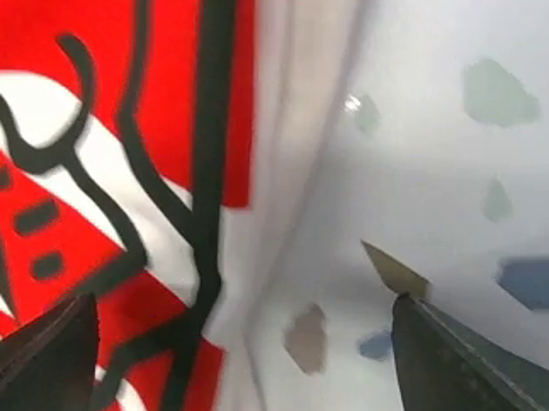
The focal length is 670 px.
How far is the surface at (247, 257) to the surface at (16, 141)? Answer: Roughly 6.7 cm.
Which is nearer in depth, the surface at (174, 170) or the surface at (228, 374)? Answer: Closer: the surface at (174, 170)
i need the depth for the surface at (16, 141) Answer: The surface at (16, 141) sits about 16.3 cm away.
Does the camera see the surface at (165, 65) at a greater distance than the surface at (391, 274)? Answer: no
